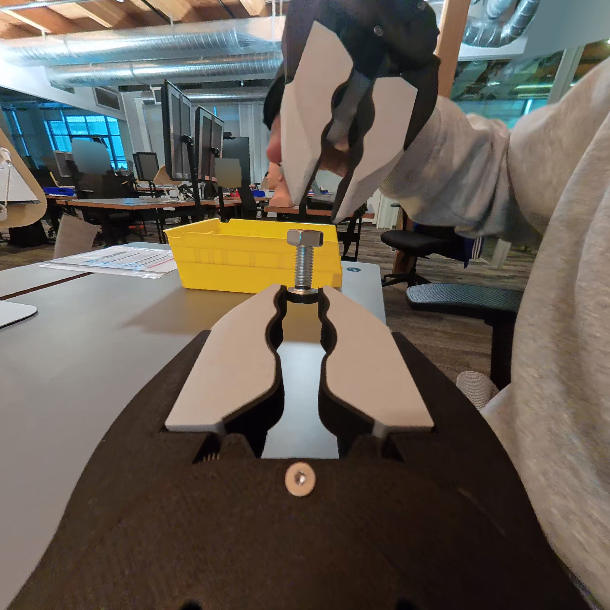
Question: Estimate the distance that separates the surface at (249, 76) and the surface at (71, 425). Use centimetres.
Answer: 617.5

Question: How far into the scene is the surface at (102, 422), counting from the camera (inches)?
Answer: 8.0

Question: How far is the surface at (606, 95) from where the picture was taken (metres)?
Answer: 0.199

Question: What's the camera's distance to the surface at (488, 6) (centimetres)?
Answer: 255.3

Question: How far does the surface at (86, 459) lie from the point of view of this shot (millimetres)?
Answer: 177

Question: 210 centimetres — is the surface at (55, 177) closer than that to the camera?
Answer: No

